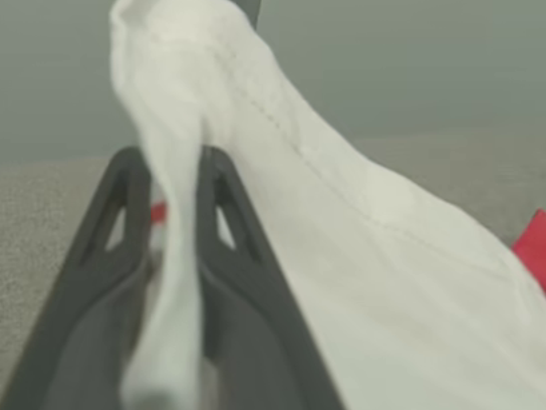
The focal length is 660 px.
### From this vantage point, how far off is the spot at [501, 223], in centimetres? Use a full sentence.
Relative to the camera, the spot at [501, 223] sits at a depth of 34.7 cm.

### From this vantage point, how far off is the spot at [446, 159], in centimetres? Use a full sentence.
Relative to the camera, the spot at [446, 159] sits at a depth of 40.2 cm.

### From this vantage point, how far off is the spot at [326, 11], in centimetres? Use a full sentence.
Relative to the camera, the spot at [326, 11] sits at a depth of 69.6 cm.

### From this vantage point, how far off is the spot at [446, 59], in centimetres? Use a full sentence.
Relative to the camera, the spot at [446, 59] sits at a depth of 80.2 cm.

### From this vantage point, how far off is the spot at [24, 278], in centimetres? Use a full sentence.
Relative to the camera, the spot at [24, 278] sits at a depth of 25.6 cm.

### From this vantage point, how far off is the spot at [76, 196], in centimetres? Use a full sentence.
Relative to the camera, the spot at [76, 196] sits at a depth of 31.2 cm.

